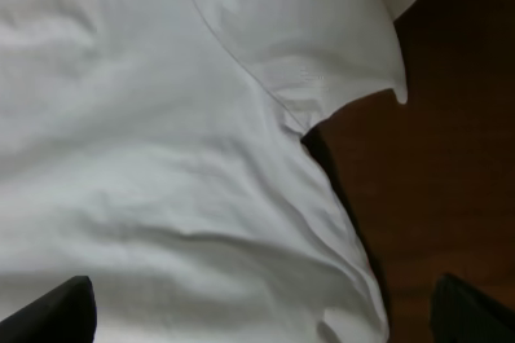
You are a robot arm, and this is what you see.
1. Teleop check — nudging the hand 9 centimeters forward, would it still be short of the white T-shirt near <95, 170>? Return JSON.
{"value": true}
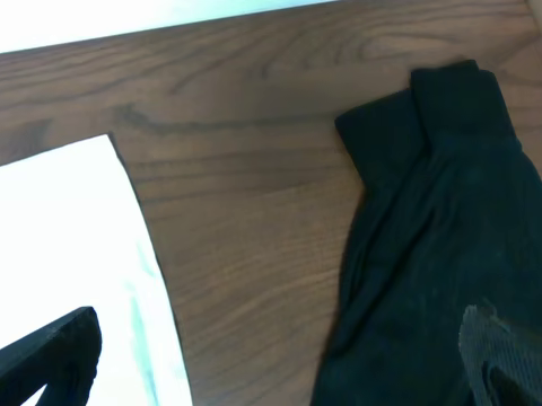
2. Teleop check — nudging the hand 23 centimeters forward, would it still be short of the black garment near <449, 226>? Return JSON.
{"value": false}
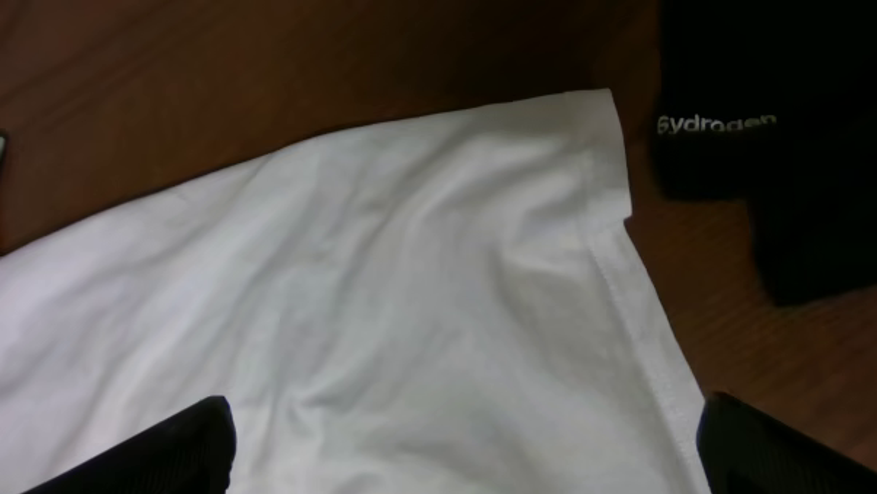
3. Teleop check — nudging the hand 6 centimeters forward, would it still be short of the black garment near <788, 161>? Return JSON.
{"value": true}
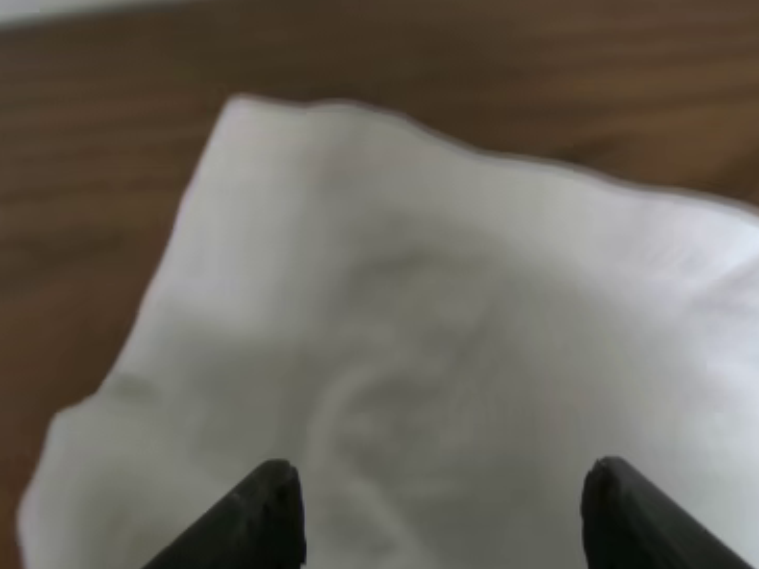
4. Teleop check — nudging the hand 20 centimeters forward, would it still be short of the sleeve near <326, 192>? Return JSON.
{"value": false}
